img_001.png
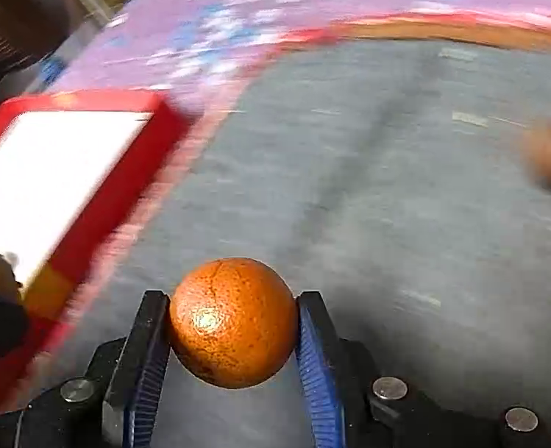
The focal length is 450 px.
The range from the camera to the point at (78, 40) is 3154mm.
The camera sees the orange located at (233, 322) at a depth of 103mm.
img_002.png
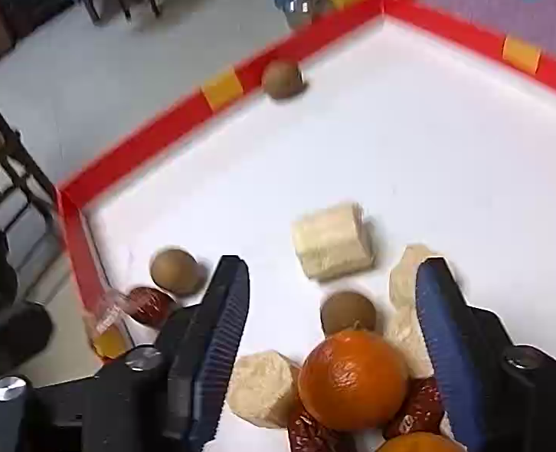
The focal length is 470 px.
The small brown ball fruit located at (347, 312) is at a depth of 167mm.
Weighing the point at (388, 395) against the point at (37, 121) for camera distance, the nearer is the point at (388, 395).
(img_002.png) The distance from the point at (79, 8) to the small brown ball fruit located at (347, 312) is 4382mm.
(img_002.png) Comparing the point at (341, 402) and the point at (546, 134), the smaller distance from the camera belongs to the point at (341, 402).
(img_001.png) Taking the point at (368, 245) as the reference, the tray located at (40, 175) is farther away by 149mm.
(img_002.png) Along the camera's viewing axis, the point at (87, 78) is 2446mm out.
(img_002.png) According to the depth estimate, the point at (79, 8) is 3651mm from the camera.
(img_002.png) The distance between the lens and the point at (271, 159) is 264mm.
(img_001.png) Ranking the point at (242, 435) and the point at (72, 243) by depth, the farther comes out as the point at (72, 243).
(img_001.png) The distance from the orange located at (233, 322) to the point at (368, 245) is 81mm.
